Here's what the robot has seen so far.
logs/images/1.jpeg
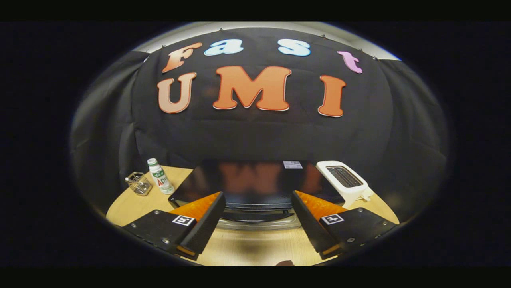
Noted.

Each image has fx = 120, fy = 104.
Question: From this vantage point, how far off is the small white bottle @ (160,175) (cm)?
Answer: approximately 35.1cm

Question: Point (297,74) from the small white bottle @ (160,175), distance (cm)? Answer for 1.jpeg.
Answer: approximately 81.7cm

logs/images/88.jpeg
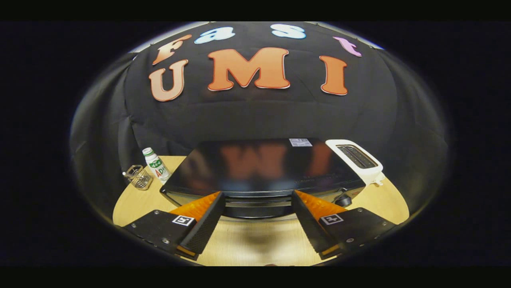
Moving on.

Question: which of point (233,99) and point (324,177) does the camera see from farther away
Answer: point (233,99)

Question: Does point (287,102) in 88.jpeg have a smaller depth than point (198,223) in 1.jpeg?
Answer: no

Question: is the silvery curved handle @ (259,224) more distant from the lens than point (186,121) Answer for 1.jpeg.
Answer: no

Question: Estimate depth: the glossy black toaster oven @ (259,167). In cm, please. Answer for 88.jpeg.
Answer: approximately 22.8cm

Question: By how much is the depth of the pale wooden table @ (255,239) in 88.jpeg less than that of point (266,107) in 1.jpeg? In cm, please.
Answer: 34.5cm

